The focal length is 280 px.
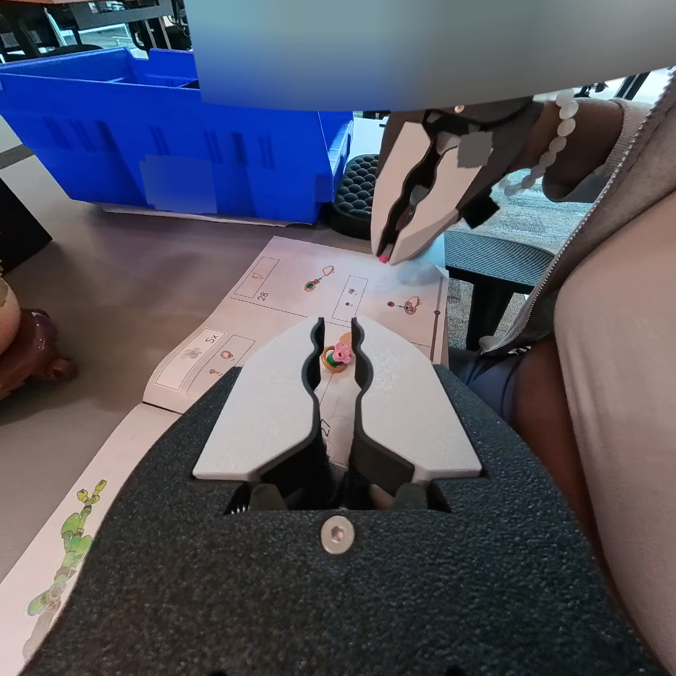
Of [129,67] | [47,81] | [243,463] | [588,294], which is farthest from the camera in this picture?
[129,67]

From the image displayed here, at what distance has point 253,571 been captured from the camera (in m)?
0.045

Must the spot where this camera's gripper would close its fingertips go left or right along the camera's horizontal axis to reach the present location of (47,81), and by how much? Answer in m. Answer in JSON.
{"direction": "left", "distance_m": 0.221}

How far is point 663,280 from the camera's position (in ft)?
0.468

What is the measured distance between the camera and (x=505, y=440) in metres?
0.070

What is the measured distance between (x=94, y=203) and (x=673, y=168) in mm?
471

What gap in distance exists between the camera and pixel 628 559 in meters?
0.128

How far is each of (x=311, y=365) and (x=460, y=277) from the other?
335mm

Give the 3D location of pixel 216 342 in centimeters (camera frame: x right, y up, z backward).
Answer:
(-8.8, -0.3, -20.6)

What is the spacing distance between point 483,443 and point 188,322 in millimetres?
214

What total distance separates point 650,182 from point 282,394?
22.9 centimetres

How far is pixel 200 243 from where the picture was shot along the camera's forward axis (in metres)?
0.281

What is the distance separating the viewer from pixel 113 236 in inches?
11.19

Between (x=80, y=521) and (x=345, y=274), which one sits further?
(x=345, y=274)

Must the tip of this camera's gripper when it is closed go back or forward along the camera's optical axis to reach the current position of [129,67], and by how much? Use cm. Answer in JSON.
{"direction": "forward", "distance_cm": 21.2}

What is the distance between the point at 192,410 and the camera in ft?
0.262

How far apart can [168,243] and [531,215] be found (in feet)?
6.703

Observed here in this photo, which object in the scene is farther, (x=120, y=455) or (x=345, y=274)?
(x=345, y=274)

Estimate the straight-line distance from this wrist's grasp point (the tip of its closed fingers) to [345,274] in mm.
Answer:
123

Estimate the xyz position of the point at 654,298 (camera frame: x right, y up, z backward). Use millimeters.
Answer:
(160, 20, -143)

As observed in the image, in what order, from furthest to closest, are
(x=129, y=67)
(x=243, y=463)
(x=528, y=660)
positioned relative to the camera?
(x=129, y=67) → (x=243, y=463) → (x=528, y=660)

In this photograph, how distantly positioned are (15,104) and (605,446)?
479 millimetres

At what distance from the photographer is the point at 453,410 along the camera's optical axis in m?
0.078

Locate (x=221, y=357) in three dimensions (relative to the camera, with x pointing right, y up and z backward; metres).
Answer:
(-0.081, -0.013, -0.198)

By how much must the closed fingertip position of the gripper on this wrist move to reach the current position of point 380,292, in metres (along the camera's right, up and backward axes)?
(0.036, 0.030, -0.099)

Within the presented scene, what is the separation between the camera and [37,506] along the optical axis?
0.462 feet

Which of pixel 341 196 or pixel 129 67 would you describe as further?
pixel 129 67
